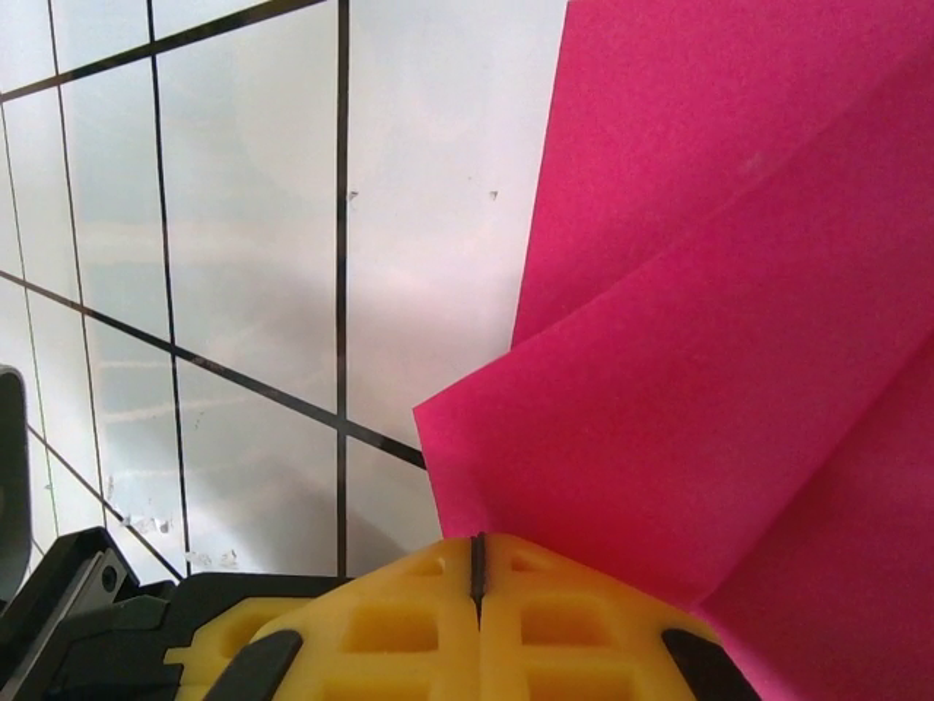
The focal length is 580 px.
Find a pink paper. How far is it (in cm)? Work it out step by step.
Pixel: (647, 434)
Endpoints: (661, 255), (814, 473)
Span in the image = sqrt((814 - 661)^2 + (473 - 255)^2) = 266 px
Physical span ≈ 3.2 cm
Depth = focal length * physical span / span in the image = 580 * 3.2 / 266 = 7.0 cm
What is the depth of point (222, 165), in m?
0.17
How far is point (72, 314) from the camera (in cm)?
28.4
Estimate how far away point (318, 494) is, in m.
0.16
